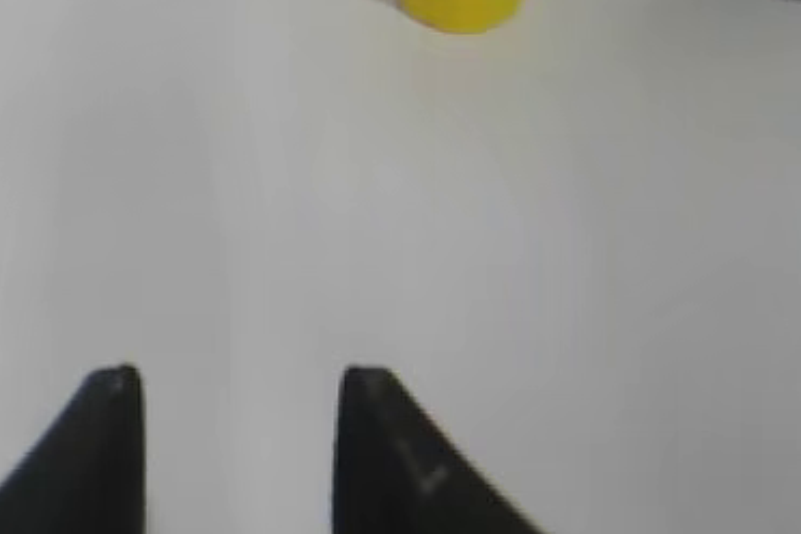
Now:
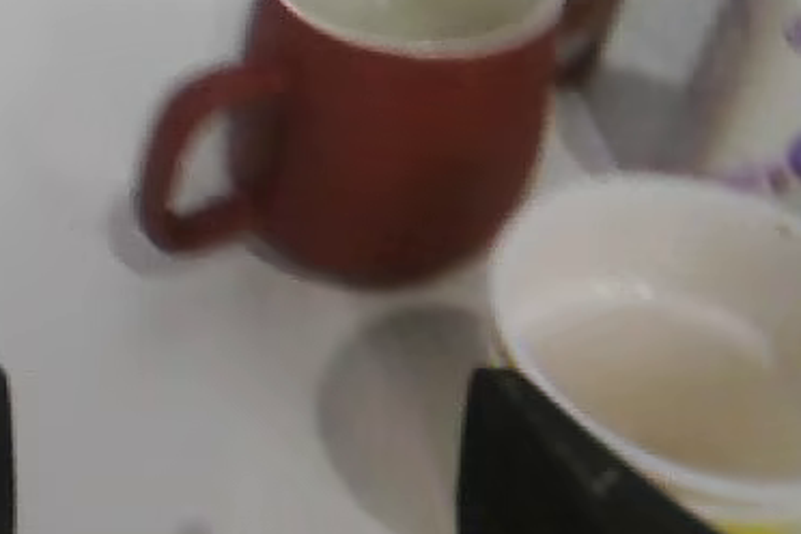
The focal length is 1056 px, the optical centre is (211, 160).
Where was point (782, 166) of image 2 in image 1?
out of view
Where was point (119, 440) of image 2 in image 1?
out of view
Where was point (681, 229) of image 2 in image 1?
out of view
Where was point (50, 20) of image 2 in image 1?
out of view
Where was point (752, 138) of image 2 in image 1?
out of view
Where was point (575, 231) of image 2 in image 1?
out of view
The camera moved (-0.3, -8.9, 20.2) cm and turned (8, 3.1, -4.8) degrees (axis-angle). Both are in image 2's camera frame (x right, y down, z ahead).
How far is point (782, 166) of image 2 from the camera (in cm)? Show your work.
Match in image 1: out of view, so can't triangulate
Depth ≈ 28.2 cm
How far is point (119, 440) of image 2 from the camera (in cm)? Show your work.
Match in image 1: out of view, so can't triangulate
Depth ≈ 25.6 cm
